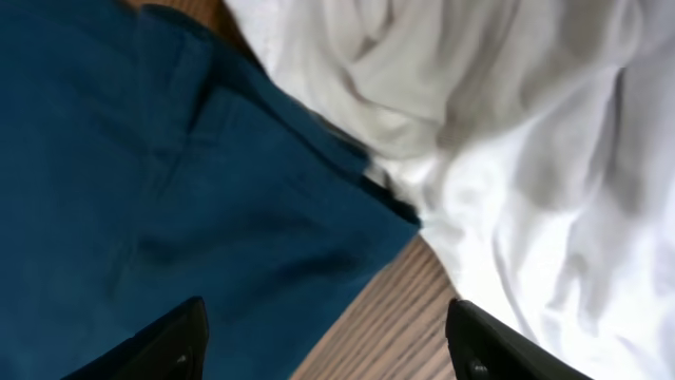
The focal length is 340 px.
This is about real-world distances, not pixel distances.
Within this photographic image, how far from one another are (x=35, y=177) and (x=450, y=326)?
0.23m

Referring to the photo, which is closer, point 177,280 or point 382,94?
point 382,94

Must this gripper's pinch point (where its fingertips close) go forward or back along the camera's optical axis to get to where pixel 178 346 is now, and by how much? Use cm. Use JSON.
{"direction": "back", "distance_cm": 1.9}

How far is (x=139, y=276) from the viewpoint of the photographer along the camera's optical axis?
0.20 m

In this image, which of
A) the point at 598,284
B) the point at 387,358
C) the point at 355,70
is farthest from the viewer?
the point at 387,358

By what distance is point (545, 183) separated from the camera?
12.7 centimetres

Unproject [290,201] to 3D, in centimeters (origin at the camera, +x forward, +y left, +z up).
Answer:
(16.4, 2.1, -0.6)

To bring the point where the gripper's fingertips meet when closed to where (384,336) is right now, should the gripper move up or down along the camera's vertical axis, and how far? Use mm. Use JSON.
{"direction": "down", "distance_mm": 41}

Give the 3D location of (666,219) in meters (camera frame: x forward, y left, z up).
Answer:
(0.121, -0.119, -0.011)

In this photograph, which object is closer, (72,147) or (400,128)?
(400,128)

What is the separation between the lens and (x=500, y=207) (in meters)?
0.14

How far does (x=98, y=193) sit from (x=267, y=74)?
0.12 metres

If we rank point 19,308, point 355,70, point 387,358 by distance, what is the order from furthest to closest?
1. point 19,308
2. point 387,358
3. point 355,70

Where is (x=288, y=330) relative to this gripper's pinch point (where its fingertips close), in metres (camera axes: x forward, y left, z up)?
(0.091, 0.025, -0.043)

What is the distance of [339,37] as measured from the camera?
0.374ft

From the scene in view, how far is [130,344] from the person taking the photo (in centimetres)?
6.5

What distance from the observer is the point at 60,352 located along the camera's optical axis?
0.23 m

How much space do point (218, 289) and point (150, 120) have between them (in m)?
0.10

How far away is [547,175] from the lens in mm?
125

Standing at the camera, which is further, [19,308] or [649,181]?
[19,308]

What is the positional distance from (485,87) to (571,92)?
2.6cm

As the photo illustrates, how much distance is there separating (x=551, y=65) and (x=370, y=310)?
0.427ft

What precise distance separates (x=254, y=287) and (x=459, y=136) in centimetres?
12.7

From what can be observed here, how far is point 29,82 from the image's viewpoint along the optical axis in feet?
0.58

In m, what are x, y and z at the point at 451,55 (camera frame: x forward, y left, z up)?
(0.115, -0.040, 0.045)

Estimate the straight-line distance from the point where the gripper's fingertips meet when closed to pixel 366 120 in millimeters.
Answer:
72

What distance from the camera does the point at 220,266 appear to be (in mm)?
183
